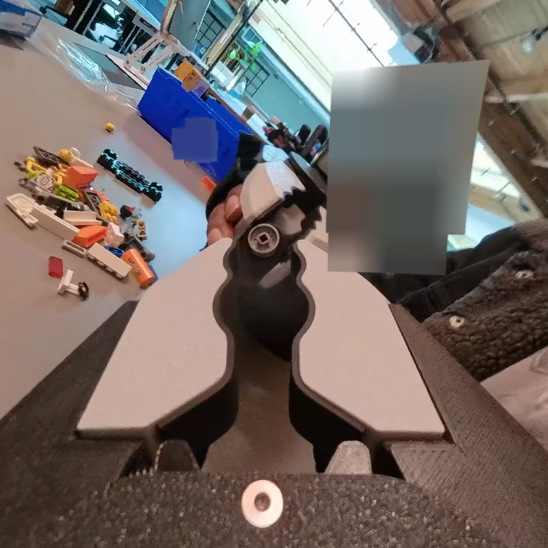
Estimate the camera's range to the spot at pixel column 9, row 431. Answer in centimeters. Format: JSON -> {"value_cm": 6.1}
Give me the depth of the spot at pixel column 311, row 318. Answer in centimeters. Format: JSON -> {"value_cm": 8.9}
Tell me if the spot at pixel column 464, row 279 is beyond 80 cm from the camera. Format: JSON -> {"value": false}
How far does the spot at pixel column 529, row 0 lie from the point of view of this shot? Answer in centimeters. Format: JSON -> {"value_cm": 335.9}
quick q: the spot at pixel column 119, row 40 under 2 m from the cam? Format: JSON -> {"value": false}
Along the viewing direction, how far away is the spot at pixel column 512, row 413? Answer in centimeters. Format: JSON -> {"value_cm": 24.1}
